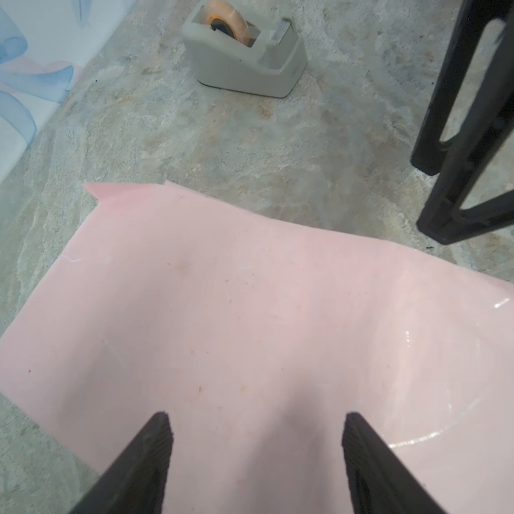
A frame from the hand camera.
To face the grey tape dispenser near x=246, y=51 head-on, the hand should translate one centimetre left and thirteen centimetres up.
The approach depth from the fingertips to the grey tape dispenser near x=246, y=51 is about twenty-six centimetres.
The forward distance from the fingertips along the approach axis to the pink paper near x=256, y=317 is seven centimetres.
